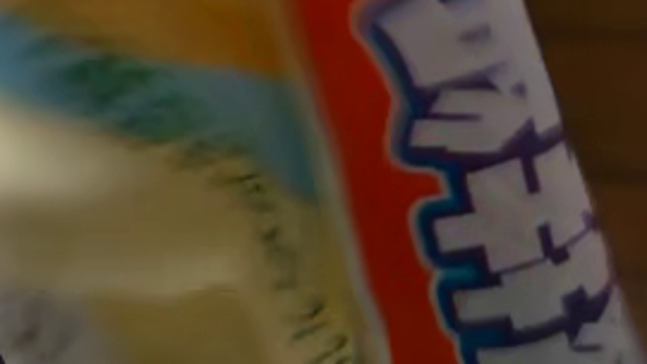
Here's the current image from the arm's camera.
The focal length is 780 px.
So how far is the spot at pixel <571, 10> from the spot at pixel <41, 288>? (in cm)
approximately 10.9 centimetres
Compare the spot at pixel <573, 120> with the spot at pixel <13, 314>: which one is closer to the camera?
the spot at pixel <13, 314>
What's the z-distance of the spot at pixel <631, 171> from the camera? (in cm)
approximately 15.7 centimetres
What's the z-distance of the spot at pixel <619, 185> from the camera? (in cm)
approximately 15.6 centimetres
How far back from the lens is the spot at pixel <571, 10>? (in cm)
approximately 15.1 centimetres
